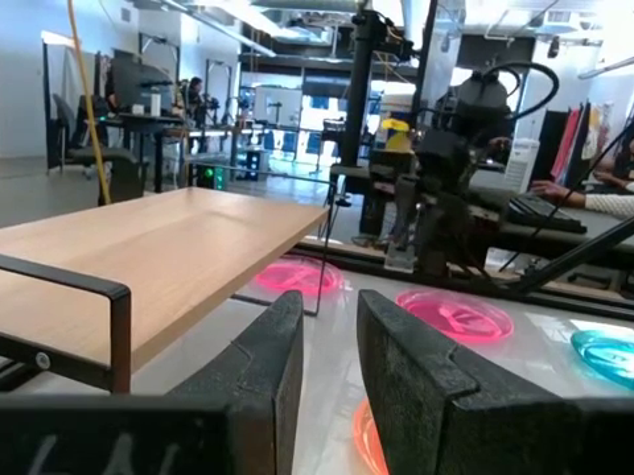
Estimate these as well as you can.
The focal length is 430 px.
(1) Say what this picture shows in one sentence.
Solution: The picture shows a gripper's view of a tabletop with colorful translucent dishes and a wooden shelf, set in a busy robotics workspace.
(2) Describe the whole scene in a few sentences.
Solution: Two dark gripper fingers point over a pale, shiny tabletop holding translucent pink, orange and turquoise round dishes, with a light wooden board on a black metal frame to the left. A dark robot arm stands on the right, near a person whose hand is by a keyboard. Behind them is a bright, open workspace with desks, equipment, hanging clothes and exposed ceiling ducts.
(3) How much distance separates the camera from the shelf board at (116, 264)?
Solution: 0.28 metres
